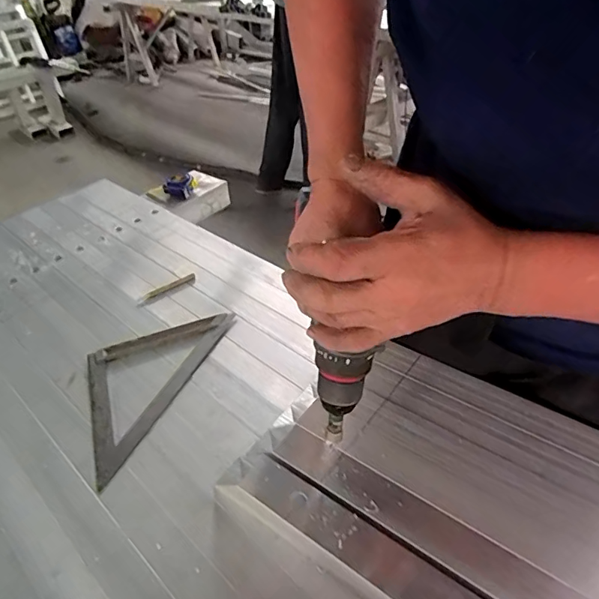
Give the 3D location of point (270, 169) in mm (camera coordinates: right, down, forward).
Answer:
(-142, -615, 2251)

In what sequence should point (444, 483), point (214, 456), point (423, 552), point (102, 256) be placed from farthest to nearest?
point (102, 256), point (214, 456), point (444, 483), point (423, 552)

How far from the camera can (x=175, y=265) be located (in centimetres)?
78.1

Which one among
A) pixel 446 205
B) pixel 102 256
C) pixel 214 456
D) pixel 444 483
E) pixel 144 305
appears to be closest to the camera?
pixel 446 205

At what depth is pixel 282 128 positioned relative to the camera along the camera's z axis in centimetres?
219.3

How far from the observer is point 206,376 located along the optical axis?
0.585 metres

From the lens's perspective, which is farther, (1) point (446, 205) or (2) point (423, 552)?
(2) point (423, 552)

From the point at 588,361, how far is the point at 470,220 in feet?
0.639

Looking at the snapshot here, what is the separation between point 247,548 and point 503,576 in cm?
21.4

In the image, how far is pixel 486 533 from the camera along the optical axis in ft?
1.246

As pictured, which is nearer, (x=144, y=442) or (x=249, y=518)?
(x=249, y=518)

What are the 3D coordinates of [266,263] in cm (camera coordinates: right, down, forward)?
(-5.5, -5.8, 76.2)

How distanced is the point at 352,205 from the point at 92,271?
56.6cm

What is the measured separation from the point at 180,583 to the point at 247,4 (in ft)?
9.040

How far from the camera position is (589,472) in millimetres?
427

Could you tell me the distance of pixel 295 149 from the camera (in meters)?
2.278

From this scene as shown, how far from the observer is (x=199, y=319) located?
0.660m

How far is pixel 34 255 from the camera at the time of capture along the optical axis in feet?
2.700

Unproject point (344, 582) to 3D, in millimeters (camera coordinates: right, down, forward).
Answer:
(38, 244, 398)

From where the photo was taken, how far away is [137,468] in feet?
1.611

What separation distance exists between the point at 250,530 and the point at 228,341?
26.3 centimetres

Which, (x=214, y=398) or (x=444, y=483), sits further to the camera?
(x=214, y=398)

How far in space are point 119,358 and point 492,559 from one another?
47.7cm
